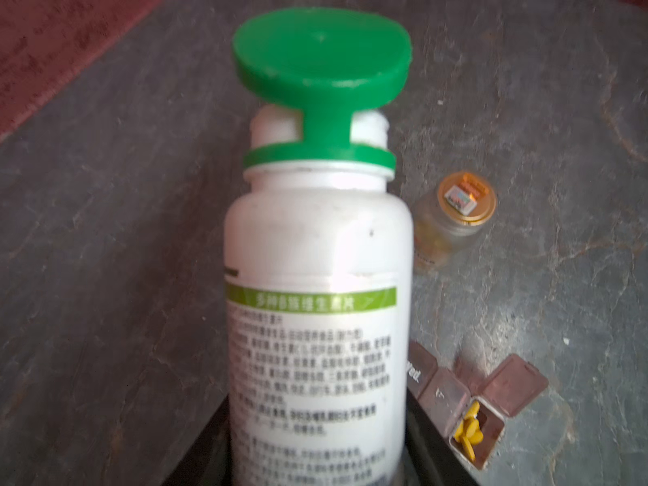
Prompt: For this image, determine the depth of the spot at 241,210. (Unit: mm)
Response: About 61mm

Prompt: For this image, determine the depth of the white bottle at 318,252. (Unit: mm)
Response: About 54mm

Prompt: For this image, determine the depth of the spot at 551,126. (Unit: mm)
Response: About 314mm

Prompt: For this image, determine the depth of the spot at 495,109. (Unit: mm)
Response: About 325mm

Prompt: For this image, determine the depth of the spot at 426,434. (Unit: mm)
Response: About 70mm

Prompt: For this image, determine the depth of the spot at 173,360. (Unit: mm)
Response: About 241mm

